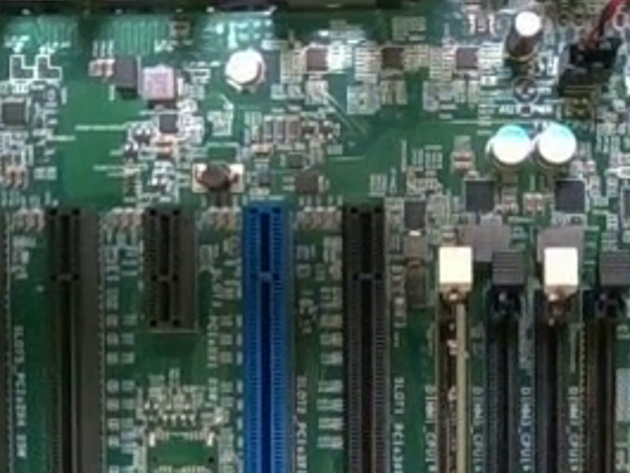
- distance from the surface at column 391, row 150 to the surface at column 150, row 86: 53 mm
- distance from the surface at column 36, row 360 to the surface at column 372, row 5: 104 mm
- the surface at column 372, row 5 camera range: 207 mm
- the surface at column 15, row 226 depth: 209 mm
